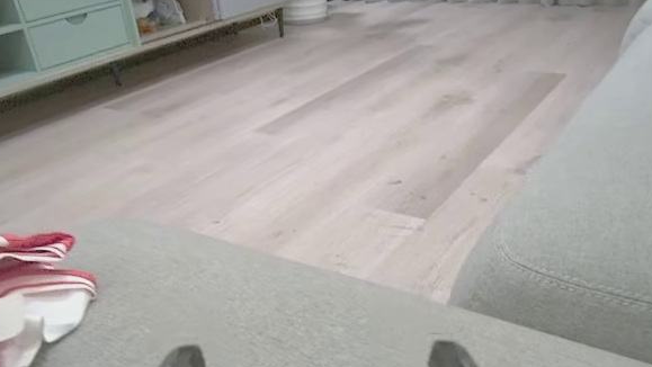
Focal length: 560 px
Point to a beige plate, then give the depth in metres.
no beige plate in view
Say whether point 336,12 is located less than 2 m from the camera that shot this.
no
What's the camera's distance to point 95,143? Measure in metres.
1.81 m
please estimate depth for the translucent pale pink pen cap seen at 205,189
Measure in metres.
no translucent pale pink pen cap in this image
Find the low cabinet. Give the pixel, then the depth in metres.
36,14, 1.93 m
